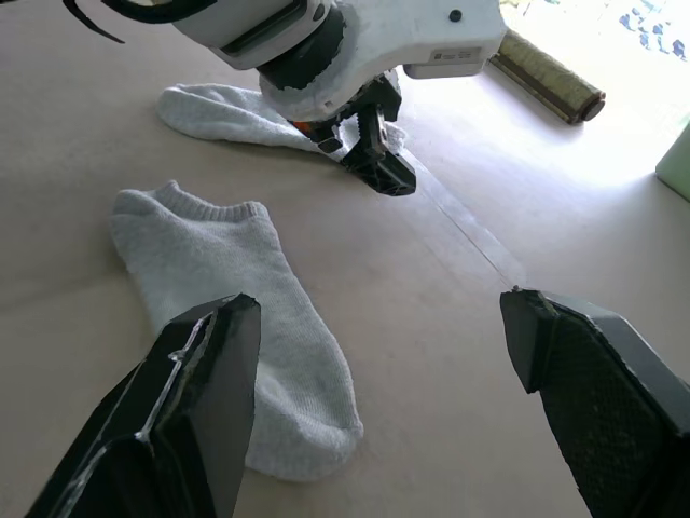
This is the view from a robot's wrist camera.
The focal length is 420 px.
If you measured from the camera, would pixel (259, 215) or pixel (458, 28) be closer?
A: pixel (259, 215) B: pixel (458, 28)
B
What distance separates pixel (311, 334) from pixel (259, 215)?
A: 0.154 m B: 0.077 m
B
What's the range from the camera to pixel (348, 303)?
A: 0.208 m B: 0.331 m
A
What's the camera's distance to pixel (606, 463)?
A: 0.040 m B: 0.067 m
B
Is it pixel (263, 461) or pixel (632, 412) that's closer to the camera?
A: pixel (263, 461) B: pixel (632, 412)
B
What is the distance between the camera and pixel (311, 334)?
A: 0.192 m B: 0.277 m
A
